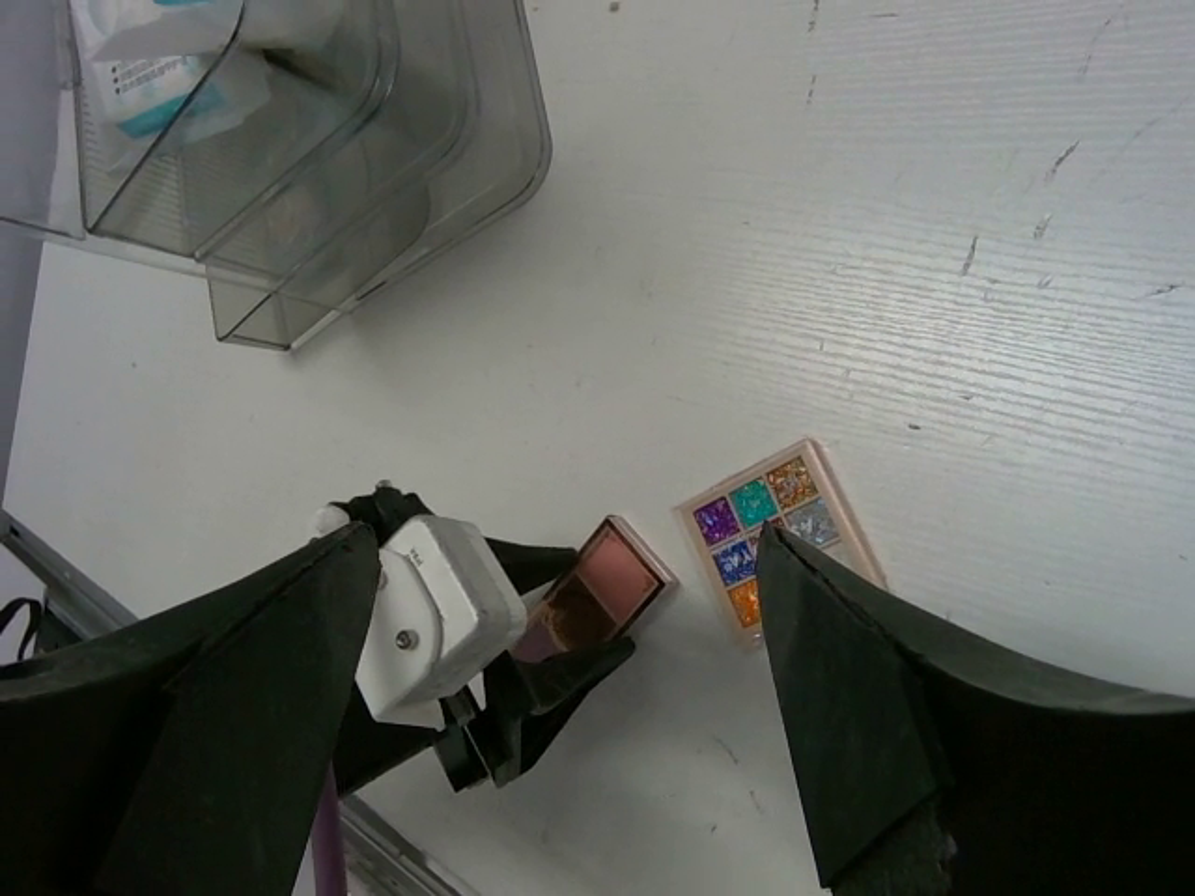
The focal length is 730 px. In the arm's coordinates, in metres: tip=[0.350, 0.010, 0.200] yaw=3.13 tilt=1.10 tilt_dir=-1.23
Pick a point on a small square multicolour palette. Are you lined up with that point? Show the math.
Small square multicolour palette: at (790, 490)
Going straight down, the gripper lands at: (828, 539)
Error right in the image ≈ -0.015 m
Error up in the image ≈ 0.021 m
Image right, in the arm's axes = (cos(yaw), sin(yaw)) = (cos(3.13), sin(3.13)) = (-1.000, 0.012)
Image up, in the arm's axes = (-sin(yaw), cos(yaw)) = (-0.012, -1.000)
Move = error right × image right + error up × image up = -0.015 × (-1.000, 0.012) + 0.021 × (-0.012, -1.000) = (0.015, -0.021) m
Goal = tip + move = (0.350, 0.010) + (0.015, -0.021) = (0.365, -0.011) m
Distance to move = √(0.015² + (-0.021)²) = 0.026 m
Lined up (within 0.02 m)? 0.026 ≥ 0.02, so no
